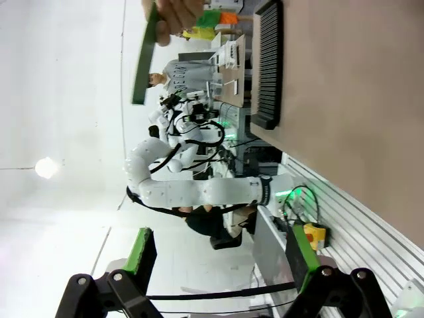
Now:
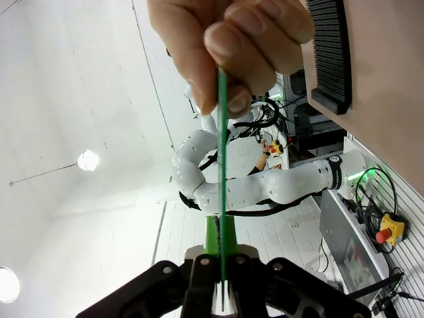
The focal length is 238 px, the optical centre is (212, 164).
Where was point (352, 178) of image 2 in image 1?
[280, 195]
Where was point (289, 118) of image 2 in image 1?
[238, 157]
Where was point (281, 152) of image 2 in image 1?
hidden
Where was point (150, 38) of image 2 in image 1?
[129, 67]
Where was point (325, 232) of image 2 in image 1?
[257, 256]
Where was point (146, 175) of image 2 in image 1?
[96, 199]
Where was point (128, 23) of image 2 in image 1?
[114, 48]
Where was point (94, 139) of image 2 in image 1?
[54, 152]
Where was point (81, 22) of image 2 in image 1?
[72, 34]
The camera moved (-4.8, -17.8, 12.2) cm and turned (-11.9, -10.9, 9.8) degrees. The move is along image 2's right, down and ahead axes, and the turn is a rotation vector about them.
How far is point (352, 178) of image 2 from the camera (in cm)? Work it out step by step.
In image 1: (280, 195)
Lens distortion: too large to triangulate
Depth by eye ~ 75.6 cm
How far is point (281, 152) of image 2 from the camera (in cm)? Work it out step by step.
In image 1: hidden, so can't triangulate
Depth by eye ~ 205.4 cm
